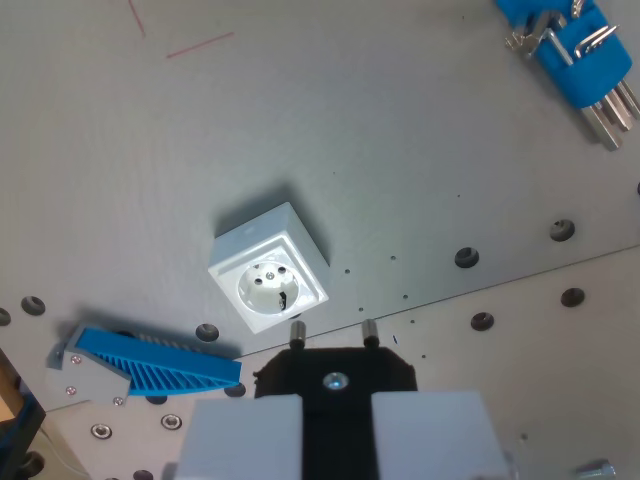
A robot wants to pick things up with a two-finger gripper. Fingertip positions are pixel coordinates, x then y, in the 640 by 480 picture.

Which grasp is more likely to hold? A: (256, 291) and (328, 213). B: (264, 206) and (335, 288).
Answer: B

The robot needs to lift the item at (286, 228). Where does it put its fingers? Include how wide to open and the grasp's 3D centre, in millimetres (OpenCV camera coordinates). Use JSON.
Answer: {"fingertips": [[248, 216], [331, 289]], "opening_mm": 83, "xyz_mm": [-26, 6, 426]}

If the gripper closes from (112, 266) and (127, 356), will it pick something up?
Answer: No

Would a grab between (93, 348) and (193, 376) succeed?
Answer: No

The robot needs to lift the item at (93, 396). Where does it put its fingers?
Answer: [[133, 398], [155, 323]]

